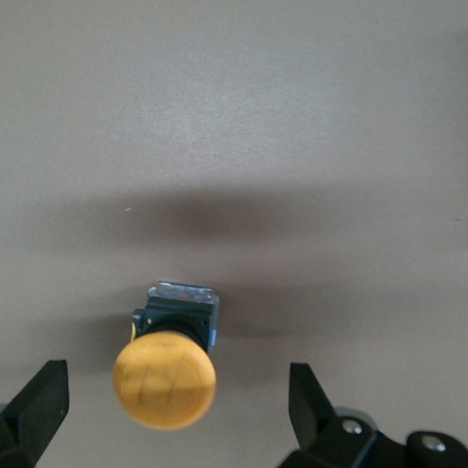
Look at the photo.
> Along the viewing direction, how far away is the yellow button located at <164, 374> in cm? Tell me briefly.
Close to 13.7cm.
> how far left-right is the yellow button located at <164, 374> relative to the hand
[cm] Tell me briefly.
Estimate: 0.5cm left.
